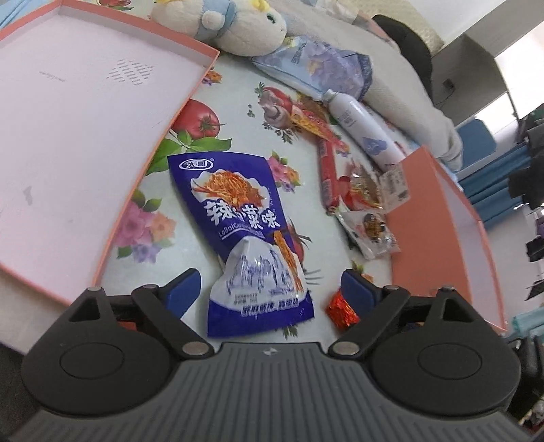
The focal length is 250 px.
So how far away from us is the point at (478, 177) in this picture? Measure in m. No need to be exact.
1.96 m
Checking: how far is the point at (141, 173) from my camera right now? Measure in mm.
165 mm
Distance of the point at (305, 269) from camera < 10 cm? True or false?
false
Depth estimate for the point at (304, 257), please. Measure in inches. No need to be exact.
10 in
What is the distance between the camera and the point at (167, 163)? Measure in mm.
221 mm
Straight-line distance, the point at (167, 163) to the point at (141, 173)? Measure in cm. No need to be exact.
6 cm
